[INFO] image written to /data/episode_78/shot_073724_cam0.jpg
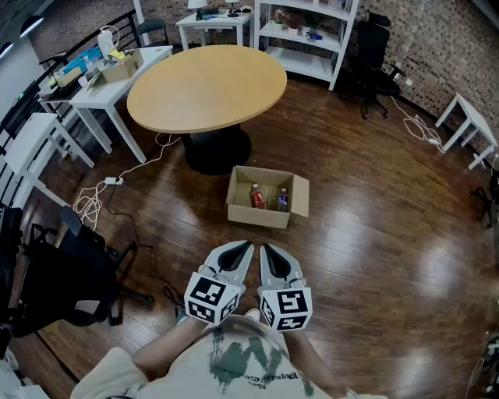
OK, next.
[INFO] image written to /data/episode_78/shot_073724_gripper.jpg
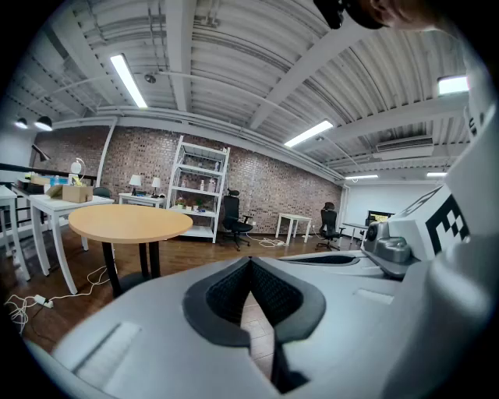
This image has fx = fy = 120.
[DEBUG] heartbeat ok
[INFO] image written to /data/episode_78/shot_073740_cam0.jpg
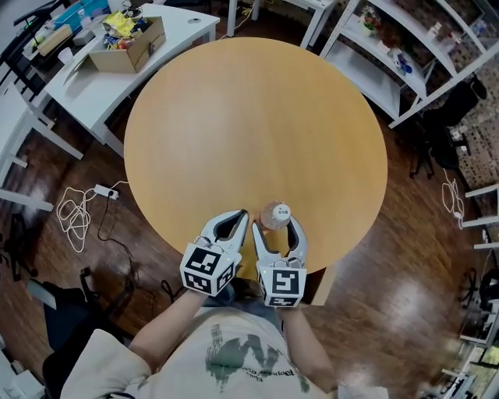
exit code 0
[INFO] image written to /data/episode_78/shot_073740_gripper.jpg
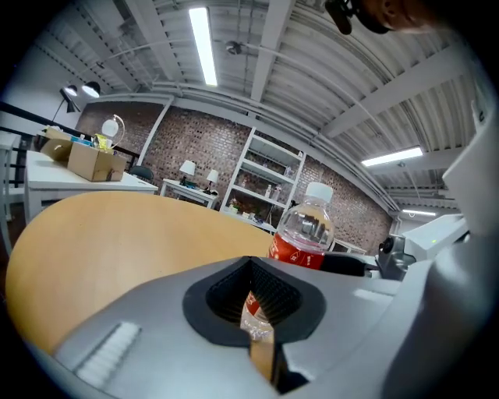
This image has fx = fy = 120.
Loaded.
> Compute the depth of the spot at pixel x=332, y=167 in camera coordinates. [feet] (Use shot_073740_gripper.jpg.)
about 8.3 feet
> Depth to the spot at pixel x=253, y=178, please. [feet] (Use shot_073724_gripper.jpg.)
about 10.4 feet
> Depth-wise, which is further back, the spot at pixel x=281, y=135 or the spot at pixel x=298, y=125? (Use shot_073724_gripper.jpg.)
the spot at pixel x=281, y=135
